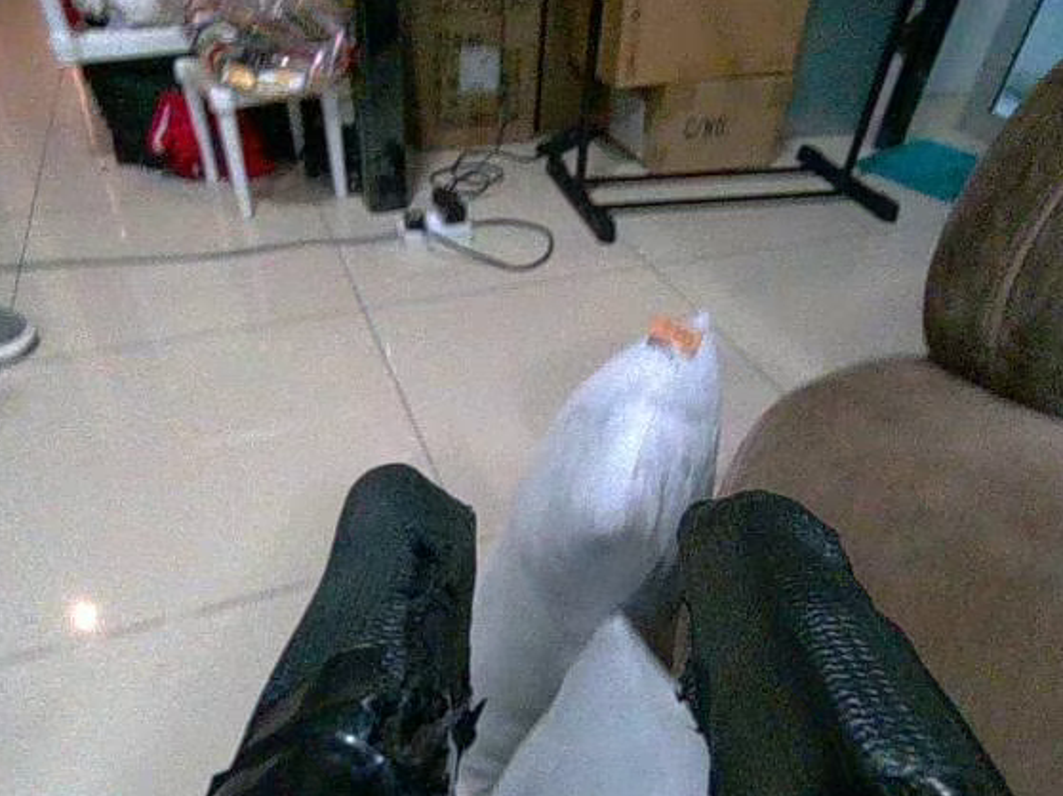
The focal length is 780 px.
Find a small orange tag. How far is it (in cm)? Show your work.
Location: (667, 334)
Endpoints: (652, 327), (700, 345)
Size in the image = sqrt((700 - 652)^2 + (345 - 327)^2) = 51 px
Physical size ≈ 4.0 cm
Depth = focal length * physical size / size in the image = 780 * 4.0 / 51 = 61.2 cm
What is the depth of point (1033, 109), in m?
0.498
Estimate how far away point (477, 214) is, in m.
1.576
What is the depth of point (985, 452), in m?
0.473
